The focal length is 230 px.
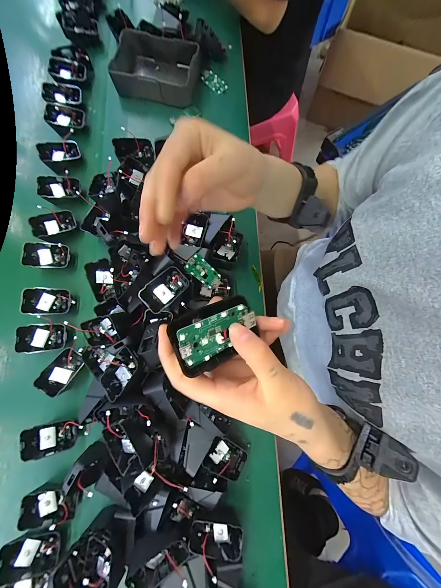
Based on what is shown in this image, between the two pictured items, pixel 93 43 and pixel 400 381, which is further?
pixel 93 43

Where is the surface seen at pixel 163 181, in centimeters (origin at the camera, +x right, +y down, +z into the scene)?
(-3.8, -7.4, 15.1)

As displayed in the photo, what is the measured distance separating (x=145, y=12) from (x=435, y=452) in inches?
38.63

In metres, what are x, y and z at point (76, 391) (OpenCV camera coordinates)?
(-0.245, 0.165, 0.388)

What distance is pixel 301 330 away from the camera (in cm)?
37.6

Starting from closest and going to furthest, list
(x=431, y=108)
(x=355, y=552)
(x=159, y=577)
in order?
(x=431, y=108) → (x=159, y=577) → (x=355, y=552)

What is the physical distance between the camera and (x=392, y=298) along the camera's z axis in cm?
18.9

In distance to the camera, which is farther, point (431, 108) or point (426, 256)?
point (431, 108)

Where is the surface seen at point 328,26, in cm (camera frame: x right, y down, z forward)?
(45.5, -112.2, 95.7)

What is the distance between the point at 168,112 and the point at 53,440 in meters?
0.640

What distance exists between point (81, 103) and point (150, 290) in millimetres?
465

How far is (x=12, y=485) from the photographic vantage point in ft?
1.177

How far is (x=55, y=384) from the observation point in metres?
0.357

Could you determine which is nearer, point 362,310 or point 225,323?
point 225,323

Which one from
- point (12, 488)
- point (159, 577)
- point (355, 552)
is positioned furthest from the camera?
point (355, 552)

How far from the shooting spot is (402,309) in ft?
0.606

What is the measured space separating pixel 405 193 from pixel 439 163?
0.026m

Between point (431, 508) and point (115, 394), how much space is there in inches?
14.00

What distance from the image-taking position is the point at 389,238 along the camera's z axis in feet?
0.653

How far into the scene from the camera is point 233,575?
298 millimetres

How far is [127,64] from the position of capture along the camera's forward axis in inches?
18.90

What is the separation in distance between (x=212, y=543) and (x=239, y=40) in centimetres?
94.3

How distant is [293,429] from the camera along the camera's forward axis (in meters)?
0.172
